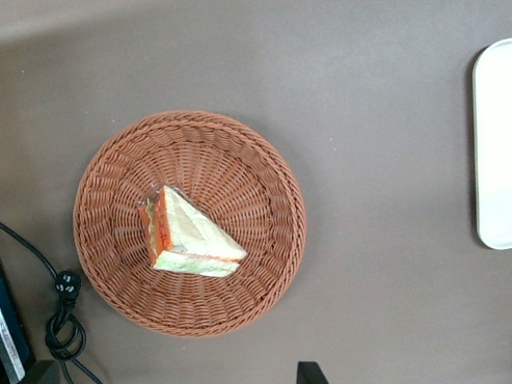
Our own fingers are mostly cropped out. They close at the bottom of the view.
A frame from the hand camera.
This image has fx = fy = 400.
Question: What is the vertical displacement of the sandwich from the gripper axis in the tool frame? I need it in millimetres. Roughly is fine.
Answer: up by 4 mm

Question: Say the move that gets the fingers lined up with the round reddish-brown wicker basket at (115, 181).
Options: right by 112 mm, down by 66 mm | right by 112 mm, up by 66 mm | left by 112 mm, up by 66 mm | left by 112 mm, down by 66 mm
Answer: left by 112 mm, up by 66 mm

Question: What's the along-axis gap between the gripper tips and the round reddish-brown wicker basket?
Options: 384 mm | 603 mm
Answer: 384 mm

Question: Tell me how much farther the gripper must advance to line up with the sandwich.
Options: 290 mm | 188 mm
Answer: 290 mm

